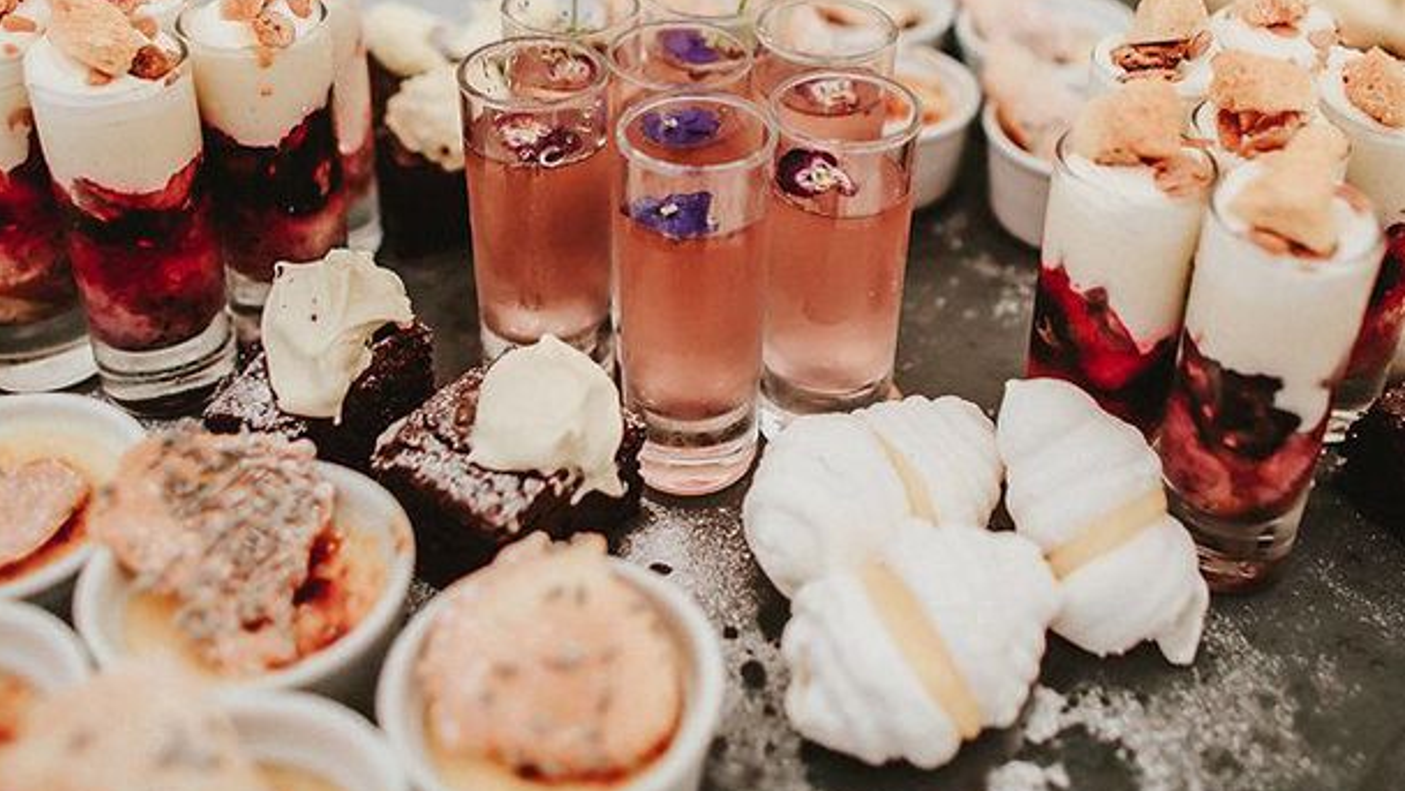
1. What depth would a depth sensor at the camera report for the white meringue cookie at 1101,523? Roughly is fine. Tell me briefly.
I'd say 476 mm.
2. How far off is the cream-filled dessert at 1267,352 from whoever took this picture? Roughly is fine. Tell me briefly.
It's about 458 mm away.
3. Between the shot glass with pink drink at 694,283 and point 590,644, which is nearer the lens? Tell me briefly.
Looks like point 590,644.
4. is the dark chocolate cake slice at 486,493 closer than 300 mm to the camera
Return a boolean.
false
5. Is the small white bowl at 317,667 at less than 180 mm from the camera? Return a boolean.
false
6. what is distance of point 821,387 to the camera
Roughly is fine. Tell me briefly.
539 mm from the camera.
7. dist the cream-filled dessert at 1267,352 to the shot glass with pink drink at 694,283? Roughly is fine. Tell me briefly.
Somewhere around 133 mm.
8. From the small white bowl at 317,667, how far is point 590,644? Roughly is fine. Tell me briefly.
Looks like 59 mm.
